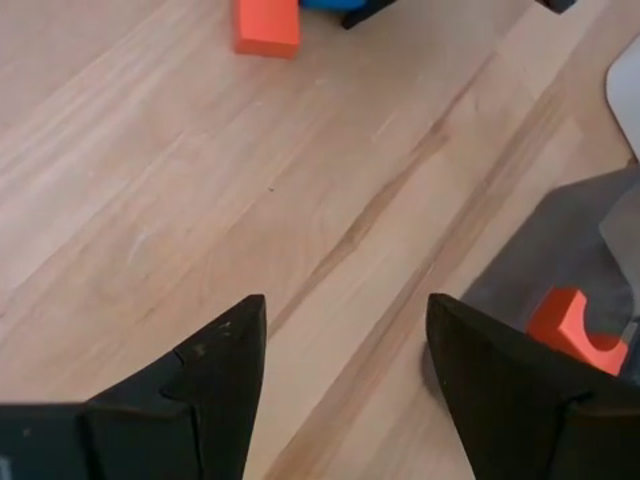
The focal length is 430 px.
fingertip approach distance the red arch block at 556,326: 11.4 centimeters.
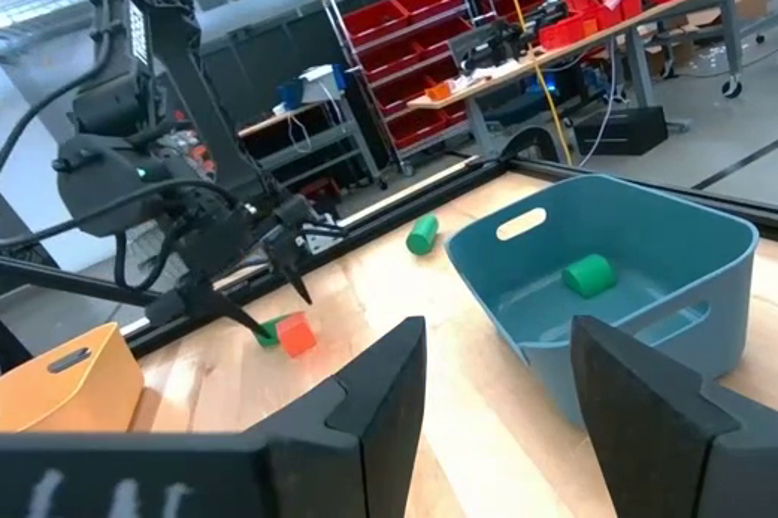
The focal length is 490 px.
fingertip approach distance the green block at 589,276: 26.7 centimeters.
